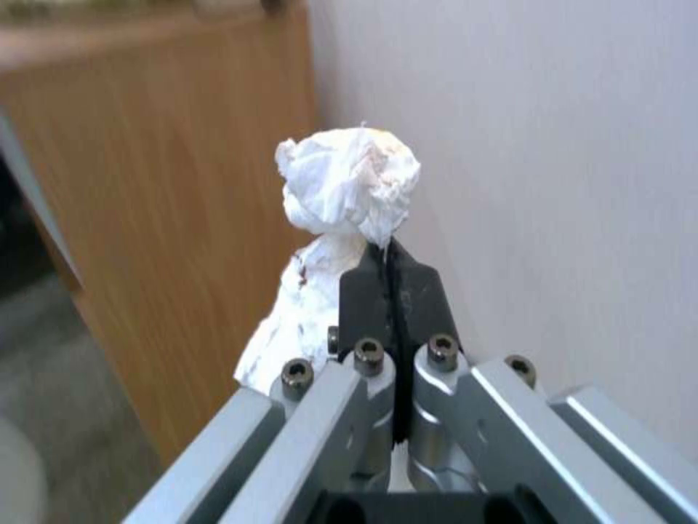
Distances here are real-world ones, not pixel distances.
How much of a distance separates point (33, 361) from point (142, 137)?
58.5 cm

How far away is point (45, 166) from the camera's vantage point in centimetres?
29.1

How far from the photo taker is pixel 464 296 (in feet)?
1.673

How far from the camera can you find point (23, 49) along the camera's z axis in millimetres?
264

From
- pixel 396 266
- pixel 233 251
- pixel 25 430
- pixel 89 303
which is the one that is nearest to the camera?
pixel 396 266

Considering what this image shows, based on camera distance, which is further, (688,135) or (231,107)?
(231,107)

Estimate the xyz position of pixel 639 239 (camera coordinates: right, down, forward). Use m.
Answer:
(0.276, -0.016, 0.331)

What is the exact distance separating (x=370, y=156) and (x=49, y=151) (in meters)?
0.306

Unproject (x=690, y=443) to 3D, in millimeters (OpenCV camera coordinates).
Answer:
(350, 139, 357)

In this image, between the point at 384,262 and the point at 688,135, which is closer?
the point at 384,262

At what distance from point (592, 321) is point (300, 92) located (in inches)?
16.03

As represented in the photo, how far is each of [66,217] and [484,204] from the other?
17.34 inches

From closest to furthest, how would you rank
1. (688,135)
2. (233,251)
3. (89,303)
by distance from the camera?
(688,135), (89,303), (233,251)

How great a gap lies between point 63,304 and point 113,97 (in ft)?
2.202

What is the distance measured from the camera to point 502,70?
36.8cm

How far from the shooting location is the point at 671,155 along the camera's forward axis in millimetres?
294

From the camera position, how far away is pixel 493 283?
467 millimetres

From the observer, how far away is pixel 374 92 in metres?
0.501

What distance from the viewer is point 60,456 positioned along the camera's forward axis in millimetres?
551

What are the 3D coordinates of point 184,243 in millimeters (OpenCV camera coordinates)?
(-188, -16, 403)

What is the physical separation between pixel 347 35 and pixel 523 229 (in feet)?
1.020

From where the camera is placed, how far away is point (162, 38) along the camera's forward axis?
1.077ft

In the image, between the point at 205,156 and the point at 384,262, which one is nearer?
the point at 384,262
